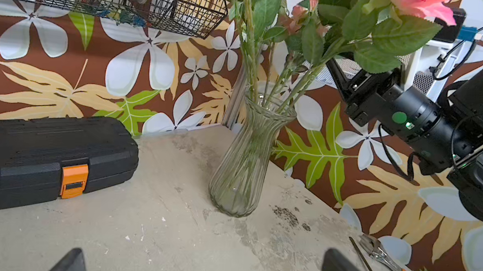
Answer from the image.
side-to-side offset of the vase seen at column 239, row 176 from fingertips
Report lengths in centimeters. right: 6.6 centimetres
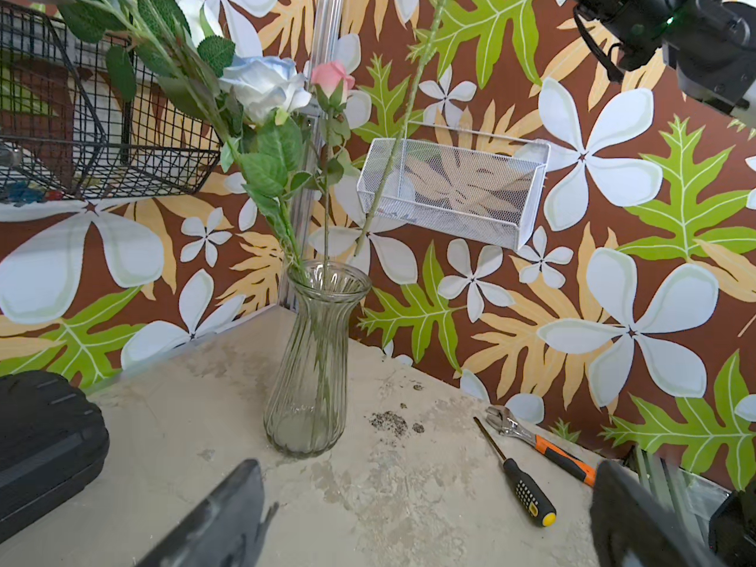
side-to-side offset of the black case seen at column 5, row 446 from fingertips
Report lengths in centimeters. left: 36.3 centimetres
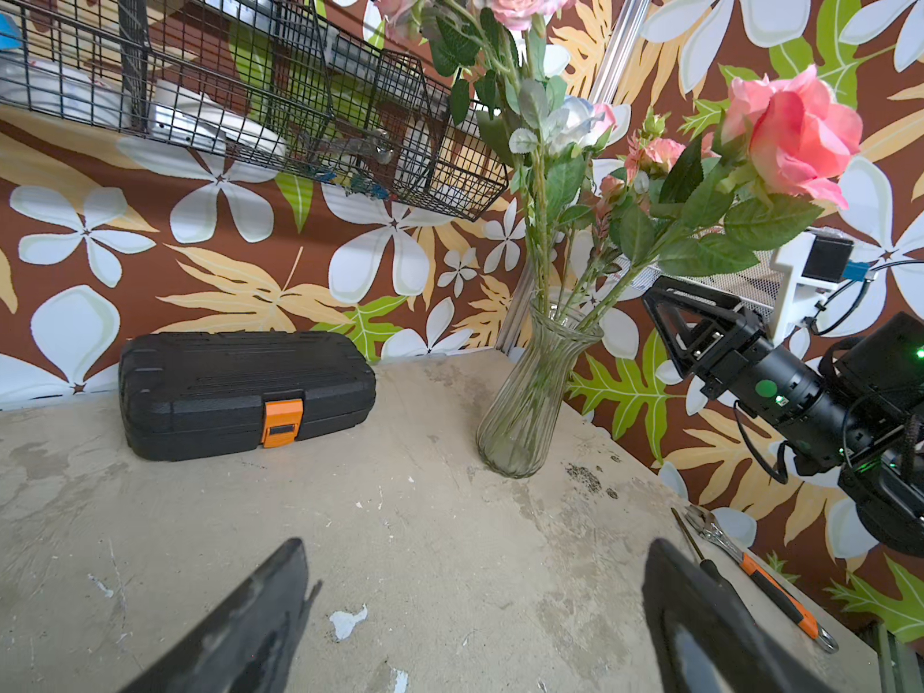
side-to-side offset of the black case seen at column 196, row 381 from fingertips
Report lengths in centimeters. left: 27.4 centimetres
